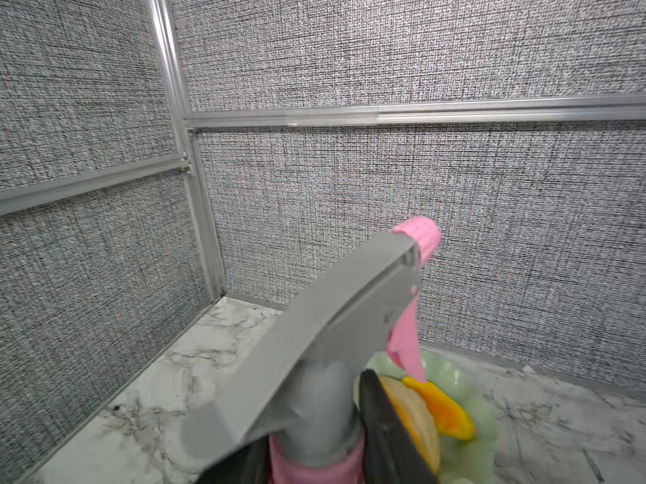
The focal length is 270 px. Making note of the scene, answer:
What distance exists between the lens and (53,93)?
17.56 inches

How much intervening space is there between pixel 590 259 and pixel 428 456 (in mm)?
392

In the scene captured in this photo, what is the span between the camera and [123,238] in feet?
1.920

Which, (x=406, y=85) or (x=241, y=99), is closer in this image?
(x=406, y=85)

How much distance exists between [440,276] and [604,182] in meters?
0.285

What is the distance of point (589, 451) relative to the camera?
0.435 meters

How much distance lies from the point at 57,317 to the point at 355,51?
70.6 centimetres

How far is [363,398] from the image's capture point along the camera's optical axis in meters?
0.083

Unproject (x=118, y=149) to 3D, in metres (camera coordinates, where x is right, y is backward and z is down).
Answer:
(-0.426, -0.551, -0.179)

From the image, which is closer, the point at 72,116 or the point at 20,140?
the point at 20,140

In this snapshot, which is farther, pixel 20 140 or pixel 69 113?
pixel 69 113

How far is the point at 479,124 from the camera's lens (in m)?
0.449

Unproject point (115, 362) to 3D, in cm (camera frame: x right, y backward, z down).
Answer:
(-46.2, -59.9, 25.0)

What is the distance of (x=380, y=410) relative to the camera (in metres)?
0.074

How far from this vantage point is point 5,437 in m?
0.447

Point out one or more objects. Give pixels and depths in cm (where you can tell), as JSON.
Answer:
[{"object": "green plate", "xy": [481, 401], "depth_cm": 45.4}, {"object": "grey-and-pink nozzle", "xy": [338, 318]}]

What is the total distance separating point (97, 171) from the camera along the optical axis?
50.3 centimetres

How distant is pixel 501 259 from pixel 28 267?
32.75 inches
